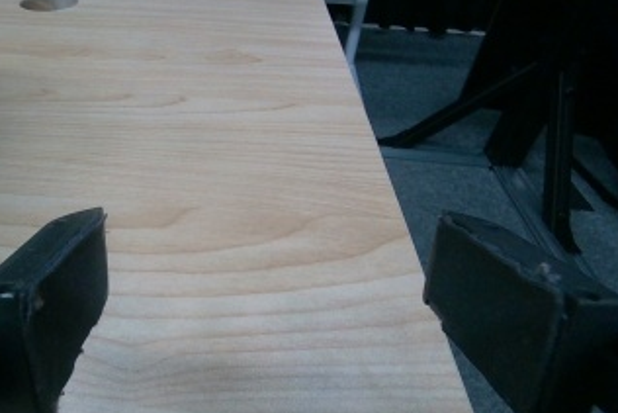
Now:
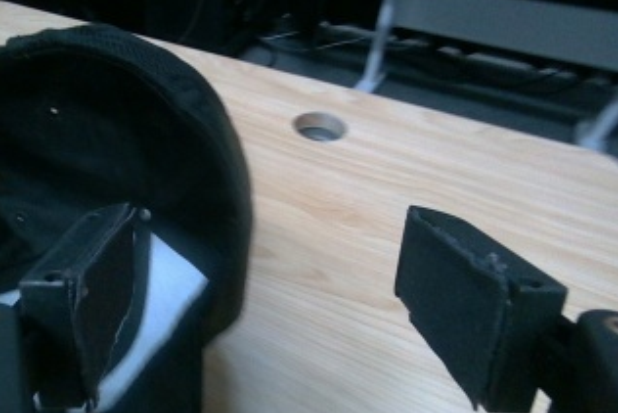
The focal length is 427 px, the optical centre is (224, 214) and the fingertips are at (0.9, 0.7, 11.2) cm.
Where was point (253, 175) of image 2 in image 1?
out of view
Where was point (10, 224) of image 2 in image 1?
out of view
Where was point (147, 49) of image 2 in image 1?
out of view
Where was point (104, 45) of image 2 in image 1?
out of view
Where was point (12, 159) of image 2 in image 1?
out of view
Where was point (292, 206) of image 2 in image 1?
[16, 54]
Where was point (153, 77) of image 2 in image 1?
out of view
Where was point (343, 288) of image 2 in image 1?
[72, 95]
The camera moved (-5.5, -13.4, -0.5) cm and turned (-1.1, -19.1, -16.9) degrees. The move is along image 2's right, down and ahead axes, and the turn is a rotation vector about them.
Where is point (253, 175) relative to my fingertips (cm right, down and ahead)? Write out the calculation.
In image 1: out of view, so can't triangulate
Estimated depth ≈ 34.8 cm
Right of the camera = (x − centre x) × depth / focal length = (253 − 224) × 34.8 / 427 = 2.4 cm
Down from the camera = (y − centre y) × depth / focal length = (175 − 214) × 34.8 / 427 = -3.2 cm
Offset = (right, down, depth) − fingertips = (2.4, -3.2, 34.8) − (0.9, 0.7, 11.2) = (1.5, -3.9, 23.6) cm
Is that point where the fingertips would close? no
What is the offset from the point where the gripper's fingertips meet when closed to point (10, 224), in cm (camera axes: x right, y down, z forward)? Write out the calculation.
In image 1: out of view, so can't triangulate
Estimated depth ≈ 25.3 cm
Right of the camera = (x − centre x) × depth / focal length = (10 − 224) × 25.3 / 427 = -12.7 cm
Down from the camera = (y − centre y) × depth / focal length = (224 − 214) × 25.3 / 427 = 0.6 cm
Offset = (right, down, depth) − fingertips = (-12.7, 0.6, 25.3) − (0.9, 0.7, 11.2) = (-13.6, -0.1, 14.1) cm
Is that point where the fingertips would close? no
